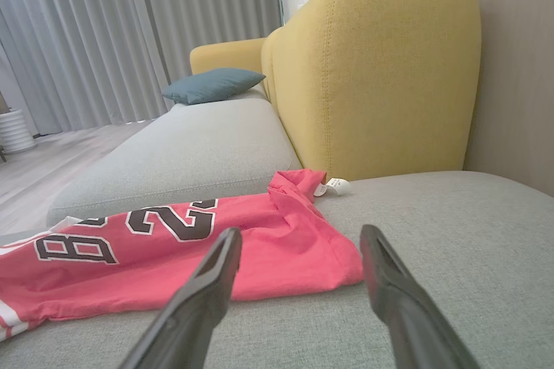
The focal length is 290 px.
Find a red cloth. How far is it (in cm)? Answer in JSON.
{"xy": [117, 270], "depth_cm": 26.7}
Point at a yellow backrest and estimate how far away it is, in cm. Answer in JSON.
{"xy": [372, 55], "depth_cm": 46.7}
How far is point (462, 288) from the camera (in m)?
0.231
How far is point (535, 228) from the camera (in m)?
0.293
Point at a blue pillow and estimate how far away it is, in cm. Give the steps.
Position in the image: (210, 86)
Opposite edges: (168, 98), (260, 73)
Span in the image = sqrt((260 - 168)**2 + (98 - 73)**2) = 95 px
True span ~ 54.9 cm
Depth = focal length * true span / span in the image = 290 * 54.9 / 95 = 167.6 cm
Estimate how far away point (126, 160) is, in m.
0.690
